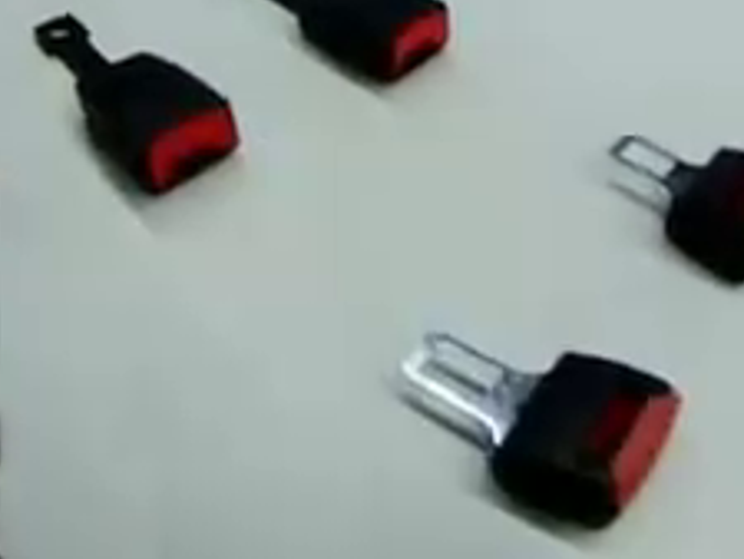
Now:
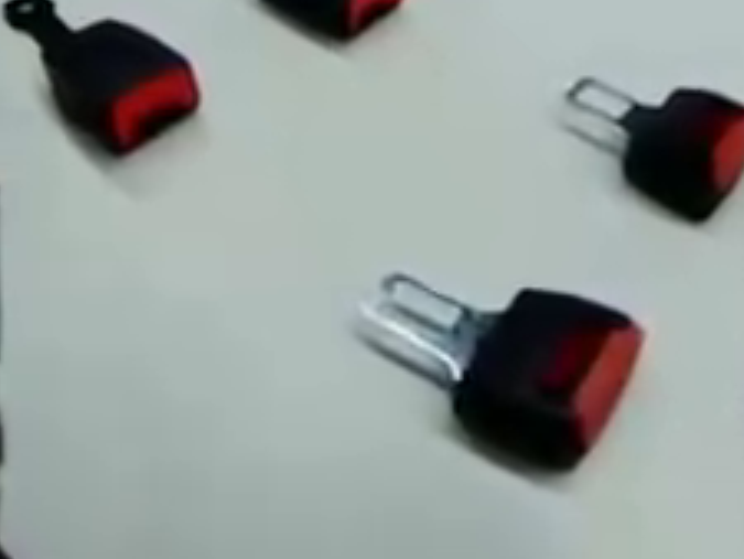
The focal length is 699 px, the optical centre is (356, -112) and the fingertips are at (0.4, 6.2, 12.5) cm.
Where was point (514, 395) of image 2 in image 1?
[553, 459]
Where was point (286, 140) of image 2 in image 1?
[325, 184]
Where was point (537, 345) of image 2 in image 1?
[577, 410]
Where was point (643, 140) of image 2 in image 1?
[685, 200]
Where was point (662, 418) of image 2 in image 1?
[695, 482]
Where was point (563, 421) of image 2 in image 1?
[599, 485]
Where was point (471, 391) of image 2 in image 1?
[510, 454]
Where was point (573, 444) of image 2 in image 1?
[607, 506]
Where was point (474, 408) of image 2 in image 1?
[512, 470]
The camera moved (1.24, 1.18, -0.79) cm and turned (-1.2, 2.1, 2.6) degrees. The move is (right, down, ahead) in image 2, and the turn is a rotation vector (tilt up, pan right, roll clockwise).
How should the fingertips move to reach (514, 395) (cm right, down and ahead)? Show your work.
Same point in image 1: (553, 459)
Lens distortion: too large to triangulate
Depth ≈ 15.3 cm
Right of the camera ≈ 4.4 cm
Down from the camera ≈ 14.1 cm
Offset = (right, down, depth) - fingertips = (4.4, 14.1, 15.3) - (0.4, 6.2, 12.5) = (4.0, 7.9, 2.8) cm
Between the fingers? no
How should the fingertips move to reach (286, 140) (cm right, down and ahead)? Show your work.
Same point in image 1: (325, 184)
Lens distortion: too large to triangulate
Depth ≈ 28.6 cm
Right of the camera ≈ -3.1 cm
Down from the camera ≈ 10.9 cm
Offset = (right, down, depth) - fingertips = (-3.1, 10.9, 28.6) - (0.4, 6.2, 12.5) = (-3.5, 4.7, 16.1) cm
Between the fingers? no
